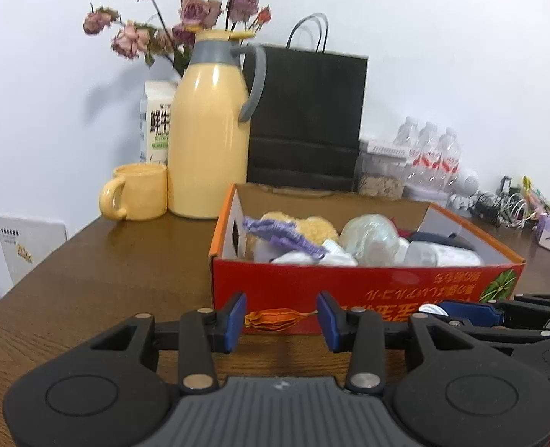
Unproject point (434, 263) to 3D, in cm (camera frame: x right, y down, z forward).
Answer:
(14.8, 3.7, 23.4)

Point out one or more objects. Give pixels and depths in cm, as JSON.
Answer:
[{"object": "red box", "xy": [361, 290], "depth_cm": 20.6}, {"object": "jug", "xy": [208, 133], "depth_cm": 41.1}, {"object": "wooden table", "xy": [105, 274], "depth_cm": 27.4}]

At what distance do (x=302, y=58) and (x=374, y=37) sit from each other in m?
0.238

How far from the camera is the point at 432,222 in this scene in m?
0.416

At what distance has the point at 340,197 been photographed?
0.417 m

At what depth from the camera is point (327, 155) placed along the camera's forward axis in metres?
0.568

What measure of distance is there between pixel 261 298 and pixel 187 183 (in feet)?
0.948

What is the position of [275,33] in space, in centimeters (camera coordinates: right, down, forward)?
(-0.3, -45.3, 57.2)

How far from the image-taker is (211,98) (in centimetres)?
39.6

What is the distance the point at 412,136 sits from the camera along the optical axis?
2.104 feet

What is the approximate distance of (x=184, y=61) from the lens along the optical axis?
1.605 ft

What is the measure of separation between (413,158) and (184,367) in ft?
2.308

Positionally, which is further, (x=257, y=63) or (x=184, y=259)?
(x=257, y=63)

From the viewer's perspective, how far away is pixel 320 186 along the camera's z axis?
0.589m

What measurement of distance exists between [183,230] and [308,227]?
194mm

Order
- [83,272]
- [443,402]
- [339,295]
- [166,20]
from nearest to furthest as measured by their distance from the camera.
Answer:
[443,402]
[339,295]
[83,272]
[166,20]

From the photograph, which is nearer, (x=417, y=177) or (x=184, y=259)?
(x=184, y=259)

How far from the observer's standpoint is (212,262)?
0.193 metres
